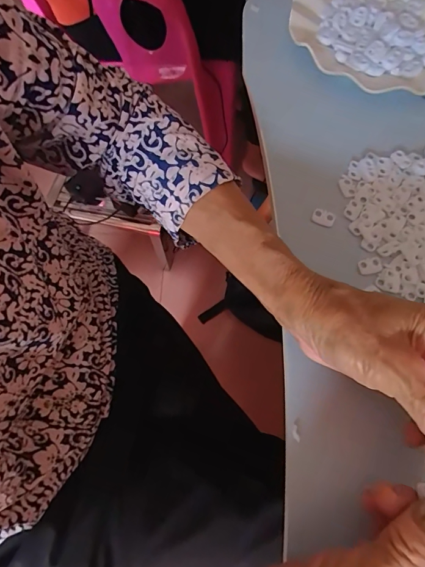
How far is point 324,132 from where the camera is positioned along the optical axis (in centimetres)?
45.0

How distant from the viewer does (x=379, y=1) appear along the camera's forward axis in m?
0.383

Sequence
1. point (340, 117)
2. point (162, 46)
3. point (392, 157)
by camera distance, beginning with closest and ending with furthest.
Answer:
point (392, 157) → point (340, 117) → point (162, 46)

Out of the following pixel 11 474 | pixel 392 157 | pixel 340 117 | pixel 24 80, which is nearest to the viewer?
pixel 24 80

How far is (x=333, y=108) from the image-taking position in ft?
1.371

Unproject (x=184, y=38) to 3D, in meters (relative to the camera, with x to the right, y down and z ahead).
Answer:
(-0.051, -0.459, 0.695)

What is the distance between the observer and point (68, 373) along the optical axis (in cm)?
34.7

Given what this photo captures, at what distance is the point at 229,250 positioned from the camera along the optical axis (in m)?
0.260

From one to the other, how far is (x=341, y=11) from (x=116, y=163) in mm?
281

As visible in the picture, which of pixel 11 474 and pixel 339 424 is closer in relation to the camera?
pixel 339 424

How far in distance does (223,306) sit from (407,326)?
2.724 ft

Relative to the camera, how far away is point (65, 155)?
290mm

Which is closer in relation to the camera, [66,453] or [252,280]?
[252,280]

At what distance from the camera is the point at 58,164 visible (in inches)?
11.62

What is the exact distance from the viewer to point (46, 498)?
1.090 feet

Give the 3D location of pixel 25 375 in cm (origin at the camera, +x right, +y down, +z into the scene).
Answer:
(-13.8, 6.7, 29.3)

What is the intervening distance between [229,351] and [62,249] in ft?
2.573

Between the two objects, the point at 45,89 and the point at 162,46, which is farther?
the point at 162,46

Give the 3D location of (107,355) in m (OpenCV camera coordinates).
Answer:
(-0.099, 0.068, 0.372)

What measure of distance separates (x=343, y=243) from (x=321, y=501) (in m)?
0.183

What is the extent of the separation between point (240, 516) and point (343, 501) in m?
0.167

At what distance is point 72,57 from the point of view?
244mm

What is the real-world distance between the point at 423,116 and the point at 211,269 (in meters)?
0.756
